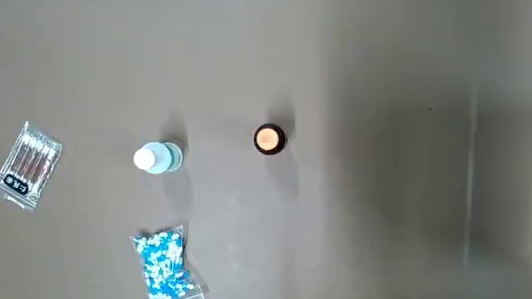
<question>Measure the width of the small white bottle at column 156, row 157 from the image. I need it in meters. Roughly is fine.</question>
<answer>Roughly 0.04 m.</answer>
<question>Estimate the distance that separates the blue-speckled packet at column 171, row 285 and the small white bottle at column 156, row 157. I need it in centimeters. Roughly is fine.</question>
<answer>About 23 cm.</answer>
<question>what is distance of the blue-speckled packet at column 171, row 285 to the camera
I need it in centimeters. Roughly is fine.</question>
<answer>Looks like 60 cm.</answer>
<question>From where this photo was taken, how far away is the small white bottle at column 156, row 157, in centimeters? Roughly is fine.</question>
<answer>Its depth is about 50 cm.</answer>
